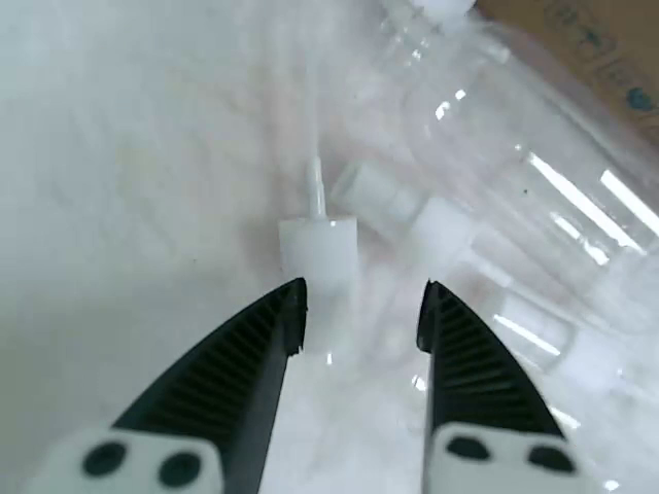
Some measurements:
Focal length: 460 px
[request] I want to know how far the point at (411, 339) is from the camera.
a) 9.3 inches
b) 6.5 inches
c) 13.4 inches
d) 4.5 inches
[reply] b) 6.5 inches
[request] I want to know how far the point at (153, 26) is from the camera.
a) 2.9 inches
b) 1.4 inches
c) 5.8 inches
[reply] c) 5.8 inches
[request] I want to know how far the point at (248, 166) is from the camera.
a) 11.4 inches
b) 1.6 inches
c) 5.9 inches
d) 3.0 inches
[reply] c) 5.9 inches
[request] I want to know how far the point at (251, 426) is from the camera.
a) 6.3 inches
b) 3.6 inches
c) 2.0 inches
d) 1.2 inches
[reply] b) 3.6 inches
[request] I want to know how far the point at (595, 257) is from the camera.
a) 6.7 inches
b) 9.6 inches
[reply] a) 6.7 inches
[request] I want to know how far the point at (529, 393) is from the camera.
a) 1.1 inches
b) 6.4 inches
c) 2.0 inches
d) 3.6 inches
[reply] d) 3.6 inches
